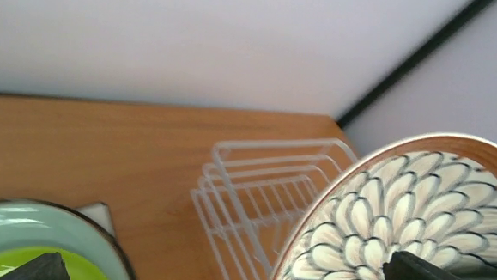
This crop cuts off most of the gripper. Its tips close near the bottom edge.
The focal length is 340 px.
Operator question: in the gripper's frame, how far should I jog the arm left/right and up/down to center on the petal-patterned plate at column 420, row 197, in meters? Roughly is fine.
right 0.13, then down 0.05

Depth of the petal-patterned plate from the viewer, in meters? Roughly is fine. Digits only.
0.21

